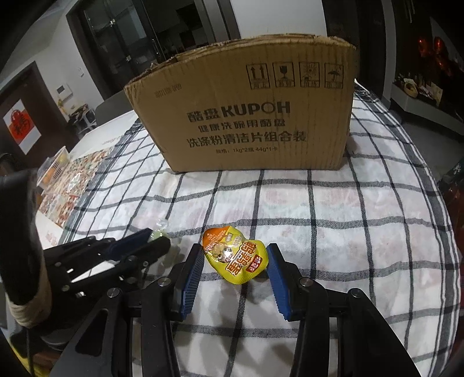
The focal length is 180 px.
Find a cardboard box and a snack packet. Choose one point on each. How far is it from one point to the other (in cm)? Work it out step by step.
Cardboard box: pixel (264, 101), depth ≈ 14.0 cm
Snack packet: pixel (239, 258), depth ≈ 10.8 cm
Offset across the image ≈ 12.6 cm
Depth offset = 14.0 - 10.8 = 3.2 cm
Distance = √(offset across the image² + depth offset²) = √(12.6² + 3.2²) = 13.0 cm
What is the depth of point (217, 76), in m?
0.126
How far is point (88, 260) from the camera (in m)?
0.117
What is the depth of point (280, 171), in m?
0.215
